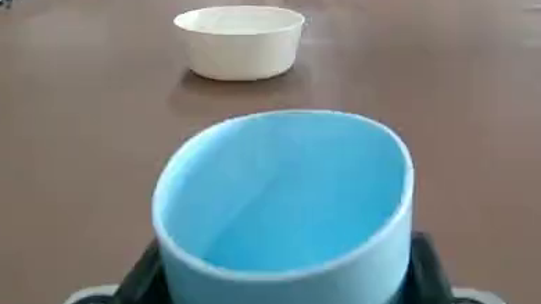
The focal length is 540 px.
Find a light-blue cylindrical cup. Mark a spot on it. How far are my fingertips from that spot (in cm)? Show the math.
Where the fingertips would meet: pixel (297, 251), depth: about 15.6 cm
Light-blue cylindrical cup: pixel (285, 207), depth: about 17.6 cm
Ahead = object depth - fingertip depth = 17.6 - 15.6 = 2.0 cm
Right of the fingertips: about -0.5 cm
Down from the fingertips: about -0.8 cm
Distance = sqrt(ahead^2 + right^2 + down^2) = sqrt(2.0^2 + (-0.5)^2 + (-0.8)^2) = 2.2 cm
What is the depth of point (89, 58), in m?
0.533
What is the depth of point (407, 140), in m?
0.362
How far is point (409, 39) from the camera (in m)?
0.628
